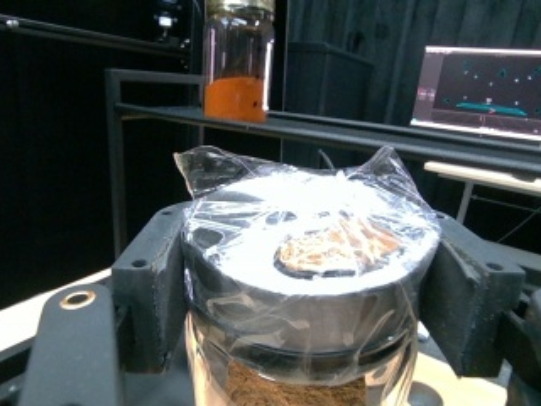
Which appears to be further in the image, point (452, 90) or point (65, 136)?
point (452, 90)

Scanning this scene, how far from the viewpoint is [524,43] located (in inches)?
66.32

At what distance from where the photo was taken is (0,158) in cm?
109.2

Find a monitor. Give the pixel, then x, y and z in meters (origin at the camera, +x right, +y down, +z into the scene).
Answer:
[501, 83], at (1.009, -0.521, 1.607)

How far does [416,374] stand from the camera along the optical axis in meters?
0.428

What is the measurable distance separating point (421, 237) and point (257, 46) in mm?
246

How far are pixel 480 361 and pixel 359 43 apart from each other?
230.4cm

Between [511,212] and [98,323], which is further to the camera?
[511,212]

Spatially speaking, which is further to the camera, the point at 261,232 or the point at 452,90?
the point at 452,90

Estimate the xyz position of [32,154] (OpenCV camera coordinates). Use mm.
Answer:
(-763, -155, 1164)

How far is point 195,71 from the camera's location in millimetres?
1471

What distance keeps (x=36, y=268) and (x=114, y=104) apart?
119.9 cm

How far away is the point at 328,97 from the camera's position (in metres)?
1.684

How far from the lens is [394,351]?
0.077 m

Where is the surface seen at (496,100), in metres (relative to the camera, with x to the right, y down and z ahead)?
(0.999, -0.452, 1.626)

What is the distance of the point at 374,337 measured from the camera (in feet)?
0.236

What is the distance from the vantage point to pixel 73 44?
1.154 metres

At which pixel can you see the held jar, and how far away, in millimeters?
(239, 58), 283 millimeters

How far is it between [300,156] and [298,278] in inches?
64.99
